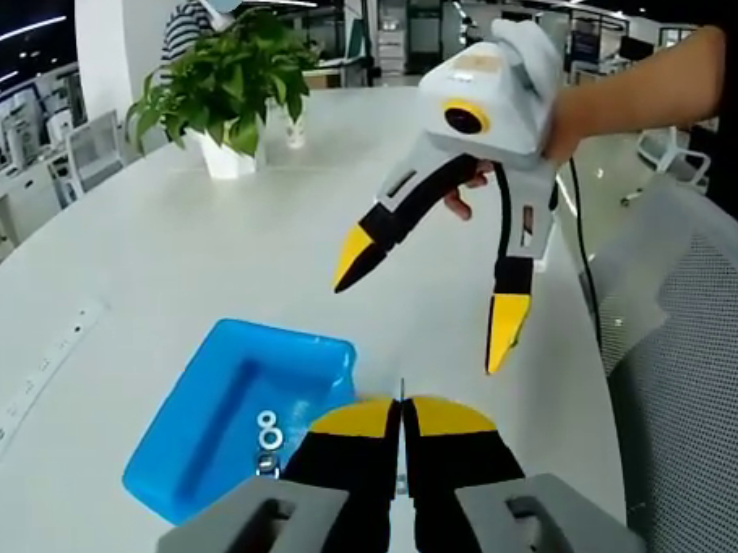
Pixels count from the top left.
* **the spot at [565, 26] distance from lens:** 3.9 m
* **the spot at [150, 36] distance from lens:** 2.0 m
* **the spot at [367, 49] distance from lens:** 1.7 m
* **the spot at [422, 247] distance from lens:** 0.4 m
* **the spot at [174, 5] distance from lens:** 2.1 m
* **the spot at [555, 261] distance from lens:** 0.4 m
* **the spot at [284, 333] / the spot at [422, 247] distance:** 0.2 m
